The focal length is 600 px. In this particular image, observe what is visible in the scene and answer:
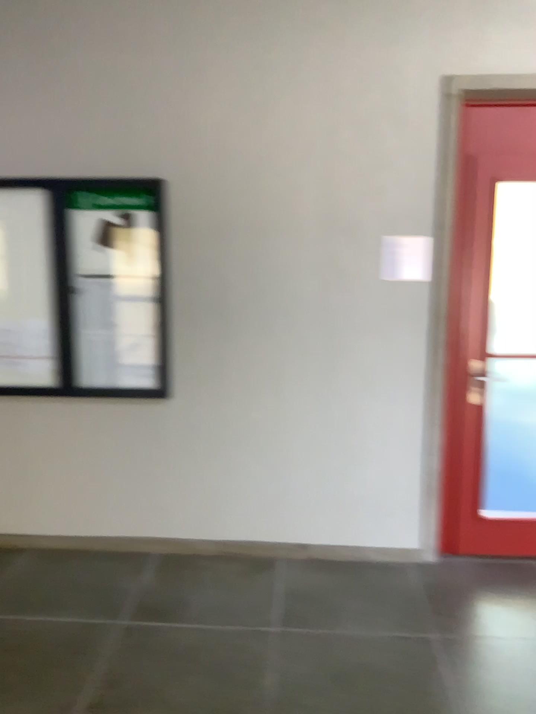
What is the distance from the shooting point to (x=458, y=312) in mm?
3113

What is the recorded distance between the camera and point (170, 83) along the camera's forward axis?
9.82 ft

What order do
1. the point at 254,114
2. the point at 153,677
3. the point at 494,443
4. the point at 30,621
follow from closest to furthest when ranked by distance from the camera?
the point at 153,677 < the point at 30,621 < the point at 254,114 < the point at 494,443

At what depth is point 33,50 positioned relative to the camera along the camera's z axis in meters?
3.02

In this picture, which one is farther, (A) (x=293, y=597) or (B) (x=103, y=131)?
(B) (x=103, y=131)

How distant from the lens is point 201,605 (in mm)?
2777

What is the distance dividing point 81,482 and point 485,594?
7.14ft

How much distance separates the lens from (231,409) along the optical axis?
10.5ft

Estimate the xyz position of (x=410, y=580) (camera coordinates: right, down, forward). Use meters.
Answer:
(0.72, 1.16, 3.02)

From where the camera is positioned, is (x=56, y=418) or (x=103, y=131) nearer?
(x=103, y=131)

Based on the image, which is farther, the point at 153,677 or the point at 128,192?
the point at 128,192

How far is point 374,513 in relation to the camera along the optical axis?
3229mm

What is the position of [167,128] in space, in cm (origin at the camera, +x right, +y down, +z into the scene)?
(-50, -111, 303)

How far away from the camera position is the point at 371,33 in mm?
2891

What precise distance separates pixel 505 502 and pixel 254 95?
2.47 metres

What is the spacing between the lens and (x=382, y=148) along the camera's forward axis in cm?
296

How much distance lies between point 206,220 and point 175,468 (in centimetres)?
134

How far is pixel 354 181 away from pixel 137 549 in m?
2.27

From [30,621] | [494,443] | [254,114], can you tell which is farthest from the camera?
[494,443]

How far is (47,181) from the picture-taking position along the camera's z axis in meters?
3.11

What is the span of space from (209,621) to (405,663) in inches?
33.2

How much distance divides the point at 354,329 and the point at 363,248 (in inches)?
16.2

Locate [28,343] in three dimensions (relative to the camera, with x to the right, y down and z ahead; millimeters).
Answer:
(-1284, -33, 3234)
